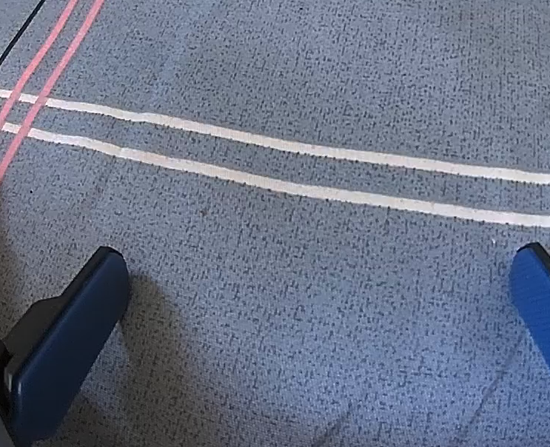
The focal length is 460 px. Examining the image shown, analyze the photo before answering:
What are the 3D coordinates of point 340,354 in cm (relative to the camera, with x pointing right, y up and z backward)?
(1.5, -3.3, -10.9)

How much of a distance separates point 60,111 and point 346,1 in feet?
0.368

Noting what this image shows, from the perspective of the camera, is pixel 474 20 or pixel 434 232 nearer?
pixel 434 232

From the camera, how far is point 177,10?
15.8 cm

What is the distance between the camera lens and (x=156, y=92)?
14.7 centimetres

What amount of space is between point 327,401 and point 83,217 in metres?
0.087

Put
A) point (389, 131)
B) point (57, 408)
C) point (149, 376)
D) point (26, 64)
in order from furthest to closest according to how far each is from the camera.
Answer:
point (26, 64), point (389, 131), point (149, 376), point (57, 408)

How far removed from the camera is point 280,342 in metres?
0.112

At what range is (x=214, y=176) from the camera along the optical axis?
0.434 feet

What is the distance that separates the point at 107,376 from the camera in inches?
4.39

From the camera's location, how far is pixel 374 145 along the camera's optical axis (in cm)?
13.0

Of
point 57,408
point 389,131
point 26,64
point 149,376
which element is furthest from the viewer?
point 26,64

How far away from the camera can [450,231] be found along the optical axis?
117 millimetres

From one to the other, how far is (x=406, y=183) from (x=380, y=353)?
0.048 metres

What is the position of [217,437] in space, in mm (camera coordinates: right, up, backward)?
(-15, -54, -104)

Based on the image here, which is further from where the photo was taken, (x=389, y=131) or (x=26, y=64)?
(x=26, y=64)

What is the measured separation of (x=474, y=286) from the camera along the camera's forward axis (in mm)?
111

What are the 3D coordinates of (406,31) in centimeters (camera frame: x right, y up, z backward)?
(4.4, 6.4, -14.0)

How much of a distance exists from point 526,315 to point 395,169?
5.5 centimetres

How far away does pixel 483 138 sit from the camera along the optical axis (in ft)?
0.412
